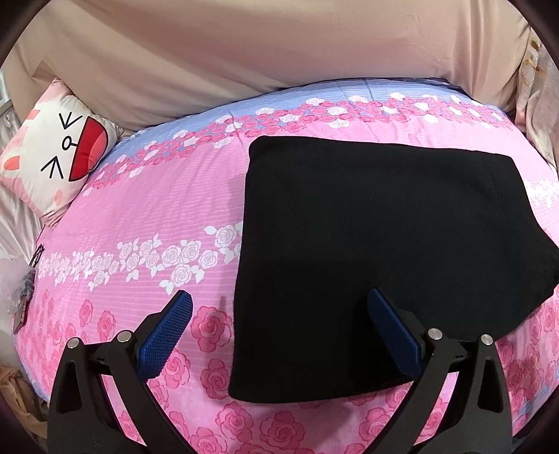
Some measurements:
Quick sanity check: the beige fabric wall at (279,52) more than 24 centimeters out from the camera?

Yes

In this photo, does the pink rose-print bedspread at (158,209) lie less than 10 centimeters from the point the shot was taken from?

No

Which of these two is further from the camera: the black pants at (367,244), point (222,146)? Tell me briefly.

I'd go with point (222,146).

How far does point (123,242) lie from the point of view of this shot? Tell me briefly.

Somewhere near 23.4 centimeters.

How long would a straight line from the black pants at (367,244) to the beige fabric wall at (279,52) be? Tell me briefly.

39.8 centimeters

Which has the larger distance to the camera, point (345,272) or point (137,250)? Tell me briefly.

Point (137,250) is further away.

What's the camera's distance to point (183,55)? Tell me briefly.

It's roughly 30.2 centimeters from the lens.

Find the distance between point (323,253) and the camera. Tell me briefly.

It's 13.0 centimeters away.

